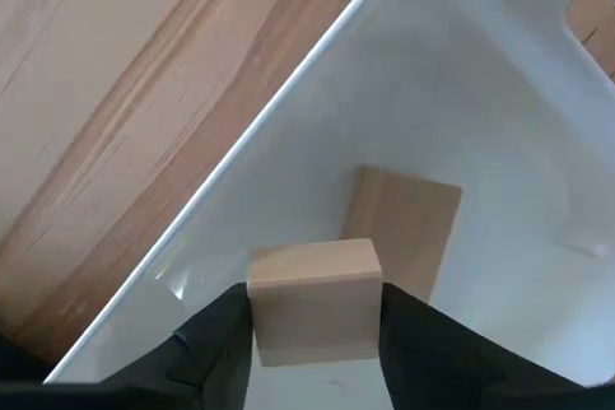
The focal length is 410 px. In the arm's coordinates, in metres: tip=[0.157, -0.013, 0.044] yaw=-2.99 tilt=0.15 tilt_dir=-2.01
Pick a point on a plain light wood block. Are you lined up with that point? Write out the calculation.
Plain light wood block: at (312, 280)
Going straight down, the gripper lands at: (318, 305)
Offset right in the image ~ -0.003 m
Offset up in the image ~ 0.012 m
Image right, in the arm's axes = (cos(yaw), sin(yaw)) = (cos(-2.99), sin(-2.99)) = (-0.989, -0.151)
Image up, in the arm's axes = (-sin(yaw), cos(yaw)) = (0.151, -0.989)
Move = offset right * image right + offset up * image up = -0.003 * (-0.989, -0.151) + 0.012 * (0.151, -0.989) = (0.005, -0.011) m
Target = tip + move = (0.157, -0.013) + (0.005, -0.011) = (0.162, -0.024) m
Distance to move = sqrt(0.005**2 + (-0.011)**2) = 0.012 m
Lined up (within 0.02 m)? 0.012 < 0.02, so yes
